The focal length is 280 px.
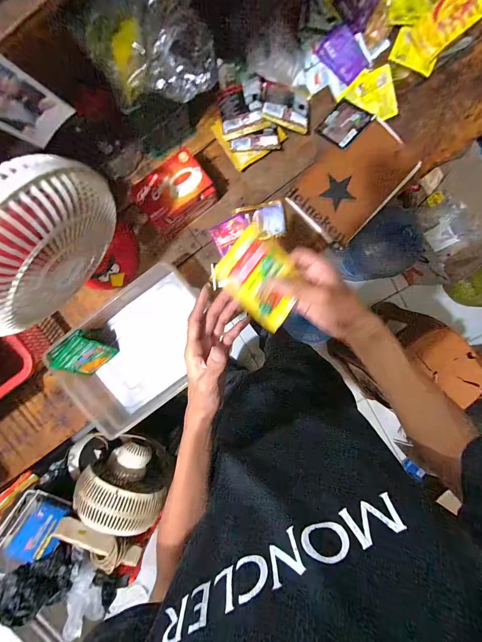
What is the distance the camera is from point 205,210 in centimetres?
54.6

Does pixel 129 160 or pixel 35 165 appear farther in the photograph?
pixel 129 160

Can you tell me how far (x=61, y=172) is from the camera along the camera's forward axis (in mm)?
261

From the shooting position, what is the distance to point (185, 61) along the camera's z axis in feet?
1.09

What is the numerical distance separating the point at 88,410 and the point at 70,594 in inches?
21.96

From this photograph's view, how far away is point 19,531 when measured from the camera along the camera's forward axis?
27.24 inches

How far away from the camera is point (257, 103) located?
494 millimetres

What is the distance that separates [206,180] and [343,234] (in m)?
0.26

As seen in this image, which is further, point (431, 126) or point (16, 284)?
point (431, 126)

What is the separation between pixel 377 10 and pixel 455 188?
1031mm

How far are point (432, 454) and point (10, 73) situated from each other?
0.59m

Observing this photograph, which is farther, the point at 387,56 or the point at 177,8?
the point at 387,56

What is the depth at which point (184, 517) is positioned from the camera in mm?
361

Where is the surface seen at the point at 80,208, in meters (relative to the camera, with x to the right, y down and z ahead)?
(-0.163, -0.114, 0.289)

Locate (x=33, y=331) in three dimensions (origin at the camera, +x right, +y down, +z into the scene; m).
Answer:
(-0.411, 0.021, 0.563)

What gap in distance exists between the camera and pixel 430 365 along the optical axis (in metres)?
0.93

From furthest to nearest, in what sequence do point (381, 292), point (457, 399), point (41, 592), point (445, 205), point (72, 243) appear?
point (381, 292), point (445, 205), point (457, 399), point (41, 592), point (72, 243)

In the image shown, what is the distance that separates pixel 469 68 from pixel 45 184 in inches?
28.26

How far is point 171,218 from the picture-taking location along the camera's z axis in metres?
0.48

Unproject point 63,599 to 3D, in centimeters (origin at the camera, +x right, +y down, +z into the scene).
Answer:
(-42.8, 67.0, 68.5)

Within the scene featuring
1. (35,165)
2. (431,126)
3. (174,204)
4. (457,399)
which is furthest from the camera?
(457,399)

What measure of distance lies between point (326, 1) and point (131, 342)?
67.5 centimetres

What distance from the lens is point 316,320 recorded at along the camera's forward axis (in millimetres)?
363
